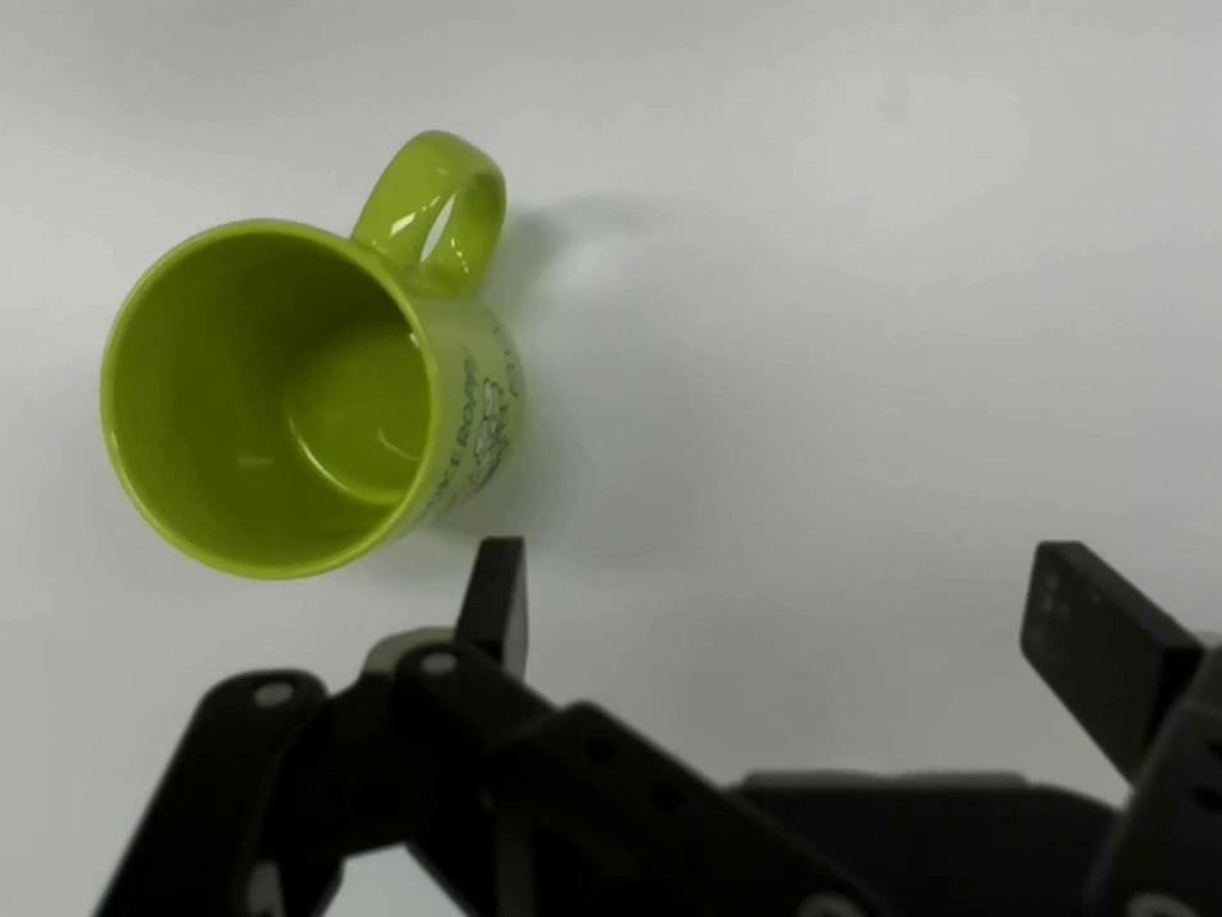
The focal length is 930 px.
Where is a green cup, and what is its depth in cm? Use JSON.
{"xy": [311, 396], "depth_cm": 29.5}
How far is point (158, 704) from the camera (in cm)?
33.5
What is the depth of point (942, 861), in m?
0.086
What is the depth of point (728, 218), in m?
0.295
